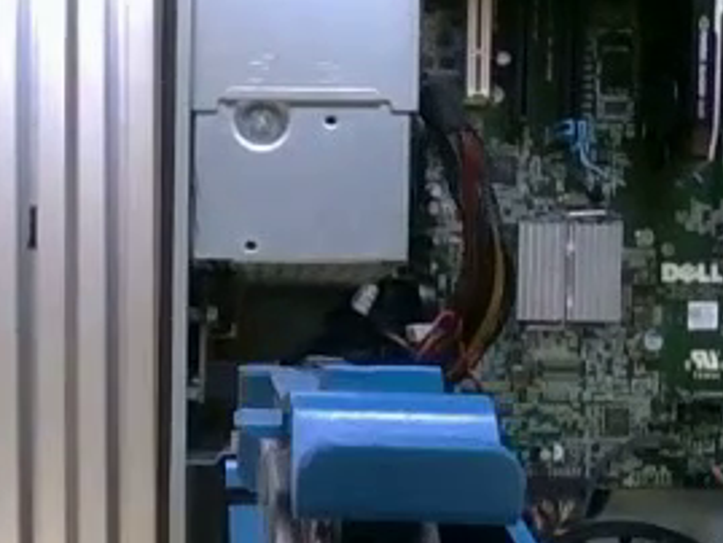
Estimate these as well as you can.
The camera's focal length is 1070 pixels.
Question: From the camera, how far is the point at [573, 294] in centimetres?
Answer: Roughly 46.2 centimeters from the viewpoint.

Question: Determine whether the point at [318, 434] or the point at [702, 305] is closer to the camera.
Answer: The point at [318, 434], I think.

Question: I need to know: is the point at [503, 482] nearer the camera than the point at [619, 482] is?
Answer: yes

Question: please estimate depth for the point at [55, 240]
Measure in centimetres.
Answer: About 47.3 centimeters.

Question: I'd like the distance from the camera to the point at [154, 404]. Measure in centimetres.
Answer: Its depth is about 47.1 centimeters.

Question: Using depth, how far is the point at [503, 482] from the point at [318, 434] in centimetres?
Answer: Straight line: 1.6 centimeters.

